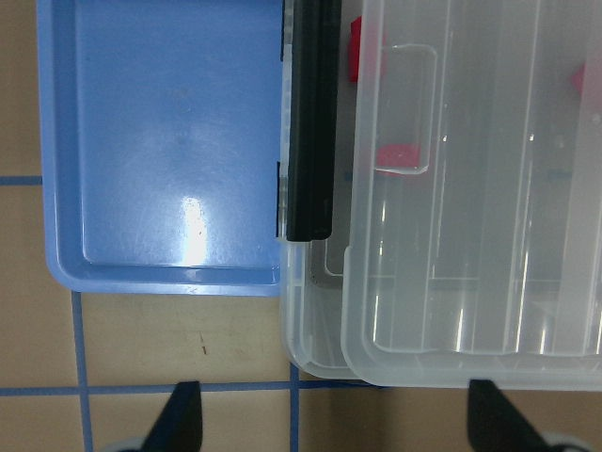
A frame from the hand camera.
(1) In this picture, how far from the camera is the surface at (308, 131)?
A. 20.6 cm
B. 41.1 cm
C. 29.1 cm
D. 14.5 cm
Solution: C. 29.1 cm
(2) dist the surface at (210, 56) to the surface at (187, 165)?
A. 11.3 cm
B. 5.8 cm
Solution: A. 11.3 cm
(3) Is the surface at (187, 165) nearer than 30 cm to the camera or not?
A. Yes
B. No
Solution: B. No
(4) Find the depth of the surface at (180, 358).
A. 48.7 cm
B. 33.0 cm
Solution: A. 48.7 cm
